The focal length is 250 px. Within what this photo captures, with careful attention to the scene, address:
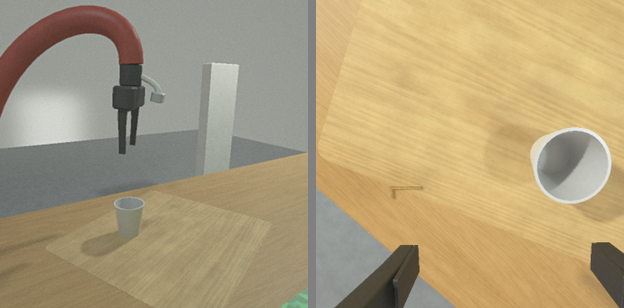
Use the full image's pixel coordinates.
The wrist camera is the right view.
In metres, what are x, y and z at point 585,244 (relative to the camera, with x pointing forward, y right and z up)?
(0.324, 0.157, -0.124)

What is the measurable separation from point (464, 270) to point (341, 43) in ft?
1.057

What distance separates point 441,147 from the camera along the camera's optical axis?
1.041ft

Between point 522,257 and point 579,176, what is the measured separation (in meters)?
0.142

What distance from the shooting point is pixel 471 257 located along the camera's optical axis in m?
0.336

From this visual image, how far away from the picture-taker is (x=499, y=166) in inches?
12.45

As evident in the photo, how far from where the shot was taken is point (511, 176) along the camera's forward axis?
317 millimetres

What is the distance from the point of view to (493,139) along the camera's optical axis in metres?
0.312

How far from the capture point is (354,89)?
1.029 feet

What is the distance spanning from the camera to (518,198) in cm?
32.1

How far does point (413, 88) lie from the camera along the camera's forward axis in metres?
0.310

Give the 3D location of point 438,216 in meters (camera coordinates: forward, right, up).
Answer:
(0.330, -0.040, -0.084)

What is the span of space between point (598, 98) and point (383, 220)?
315mm
